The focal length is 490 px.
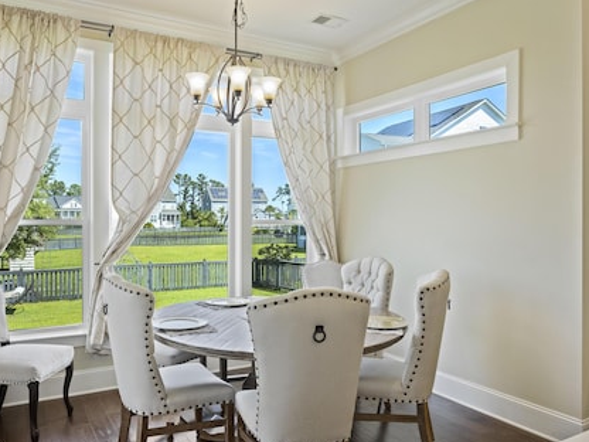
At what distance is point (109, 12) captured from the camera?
153 inches

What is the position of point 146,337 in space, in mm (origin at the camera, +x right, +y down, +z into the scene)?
(-730, 575, 2375)

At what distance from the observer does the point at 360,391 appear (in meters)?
2.70

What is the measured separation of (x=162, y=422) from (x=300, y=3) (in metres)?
3.27

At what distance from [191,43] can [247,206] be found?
1.51 metres

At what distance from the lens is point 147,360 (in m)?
2.39

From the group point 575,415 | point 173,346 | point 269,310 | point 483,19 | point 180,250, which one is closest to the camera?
point 269,310

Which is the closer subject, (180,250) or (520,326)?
(520,326)

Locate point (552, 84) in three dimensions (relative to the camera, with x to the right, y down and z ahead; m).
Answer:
(1.62, -0.86, 3.23)

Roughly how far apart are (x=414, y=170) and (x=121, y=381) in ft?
9.34

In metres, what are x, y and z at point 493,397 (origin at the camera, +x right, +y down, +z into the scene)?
(1.39, 1.24, 3.52)

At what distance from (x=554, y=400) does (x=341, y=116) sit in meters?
3.10

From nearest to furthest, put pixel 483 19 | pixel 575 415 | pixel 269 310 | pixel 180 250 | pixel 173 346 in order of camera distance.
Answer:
pixel 269 310 < pixel 173 346 < pixel 575 415 < pixel 483 19 < pixel 180 250

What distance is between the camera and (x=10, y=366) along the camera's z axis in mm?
2902

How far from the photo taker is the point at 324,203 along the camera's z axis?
4.94m

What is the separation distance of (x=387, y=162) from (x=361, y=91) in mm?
824

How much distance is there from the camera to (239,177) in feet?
15.2

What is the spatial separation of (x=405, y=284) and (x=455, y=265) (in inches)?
21.3

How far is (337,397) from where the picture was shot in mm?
2133

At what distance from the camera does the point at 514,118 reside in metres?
3.44

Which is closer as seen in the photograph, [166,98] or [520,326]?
[520,326]

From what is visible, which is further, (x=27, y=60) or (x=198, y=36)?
(x=198, y=36)

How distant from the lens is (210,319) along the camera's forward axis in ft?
9.86
